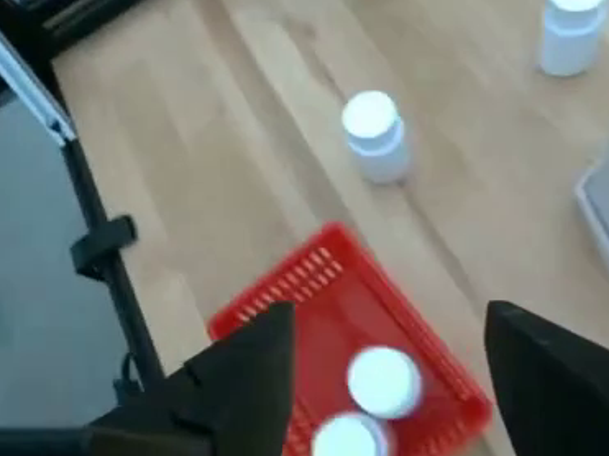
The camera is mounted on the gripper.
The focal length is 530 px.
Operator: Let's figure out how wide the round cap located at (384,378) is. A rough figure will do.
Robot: Maybe 4 cm.
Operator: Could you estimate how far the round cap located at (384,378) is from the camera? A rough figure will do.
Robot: About 29 cm.
